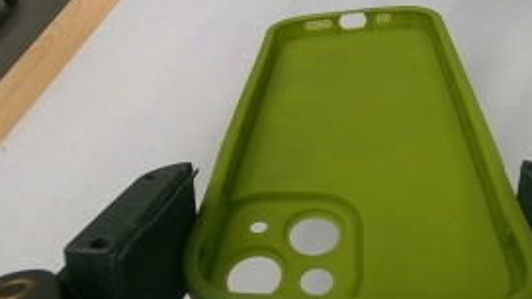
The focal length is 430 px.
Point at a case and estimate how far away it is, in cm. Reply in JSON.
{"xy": [364, 184], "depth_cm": 10.3}
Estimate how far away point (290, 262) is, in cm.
8.8
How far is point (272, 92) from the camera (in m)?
0.160
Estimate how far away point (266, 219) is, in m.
0.098
